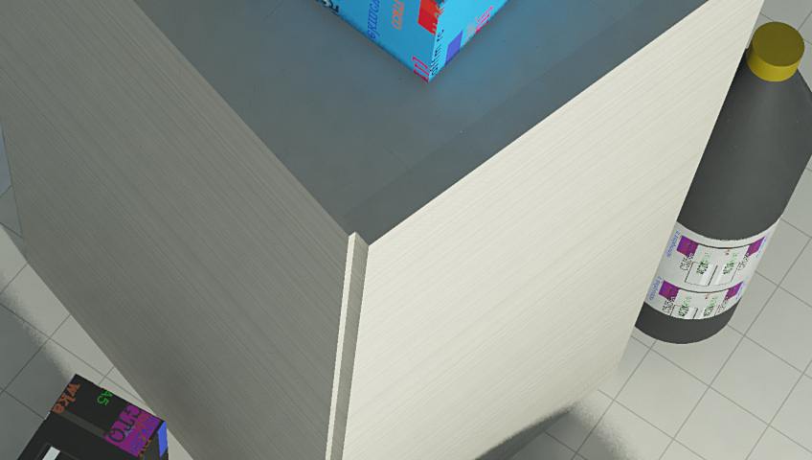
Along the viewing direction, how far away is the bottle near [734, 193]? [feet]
Roughly 4.1 feet.
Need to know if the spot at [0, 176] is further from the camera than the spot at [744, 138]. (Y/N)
Y.
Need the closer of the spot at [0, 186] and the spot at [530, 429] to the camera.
The spot at [530, 429].
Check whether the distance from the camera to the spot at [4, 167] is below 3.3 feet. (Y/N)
N.
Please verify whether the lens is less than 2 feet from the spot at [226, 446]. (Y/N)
N.
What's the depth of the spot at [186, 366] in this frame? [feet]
Roughly 4.1 feet.
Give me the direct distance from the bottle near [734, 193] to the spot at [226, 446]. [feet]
Roughly 1.1 feet.
